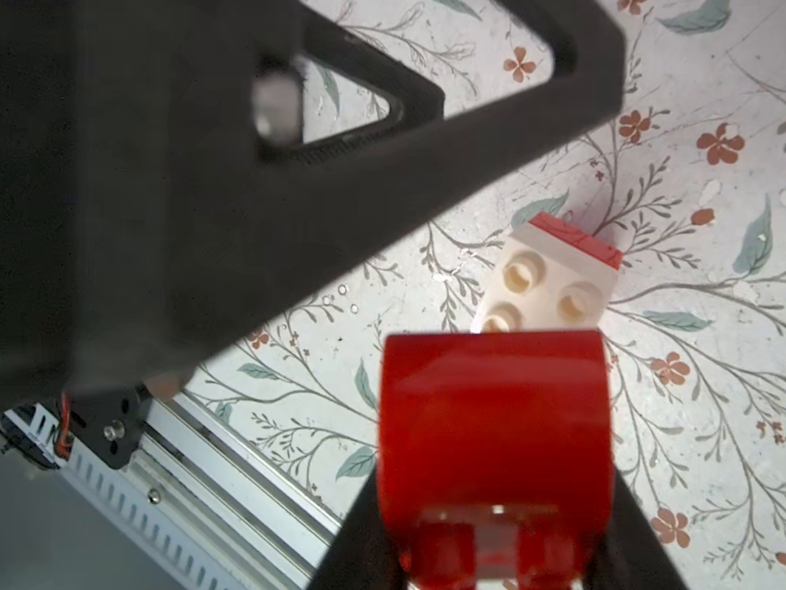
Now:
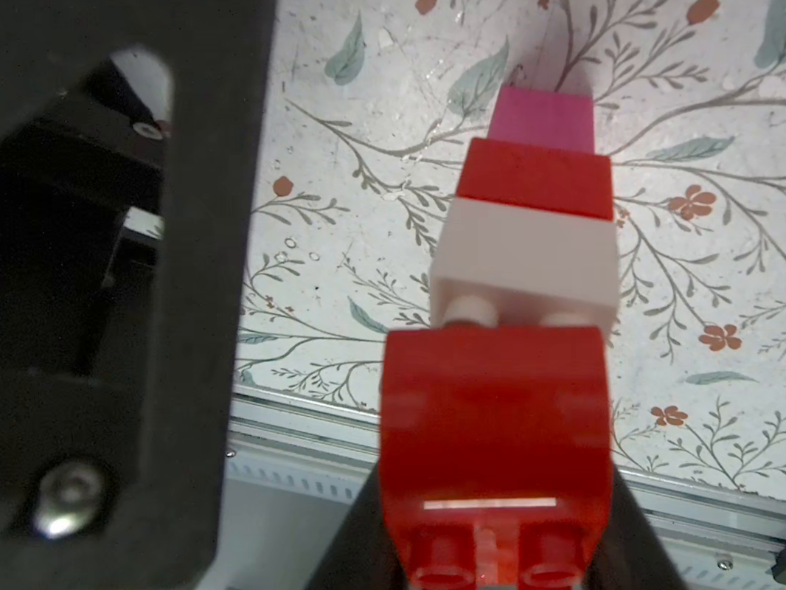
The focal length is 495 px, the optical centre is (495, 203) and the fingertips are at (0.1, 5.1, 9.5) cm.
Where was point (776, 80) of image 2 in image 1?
[747, 286]
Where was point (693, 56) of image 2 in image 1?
[691, 247]
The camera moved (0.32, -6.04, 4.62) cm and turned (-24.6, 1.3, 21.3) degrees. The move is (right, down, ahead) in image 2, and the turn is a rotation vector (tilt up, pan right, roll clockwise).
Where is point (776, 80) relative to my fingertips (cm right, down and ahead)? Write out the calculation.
In image 1: (747, 286)
Lens distortion: small, but non-square pixels can throw off triangulation
Estimated depth: about 15.5 cm
Right of the camera: about 8.8 cm
Down from the camera: about -3.6 cm
Offset = (right, down, depth) - fingertips = (8.8, -3.6, 15.5) - (0.1, 5.1, 9.5) = (8.7, -8.7, 6.0) cm
Would the fingertips close on that exact spot? no
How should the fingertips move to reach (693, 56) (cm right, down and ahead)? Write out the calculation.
In image 1: (691, 247)
Lens distortion: small, but non-square pixels can throw off triangulation
Estimated depth: about 15.5 cm
Right of the camera: about 6.2 cm
Down from the camera: about -4.3 cm
Offset = (right, down, depth) - fingertips = (6.2, -4.3, 15.5) - (0.1, 5.1, 9.5) = (6.1, -9.4, 6.0) cm
Would the fingertips close on that exact spot? no
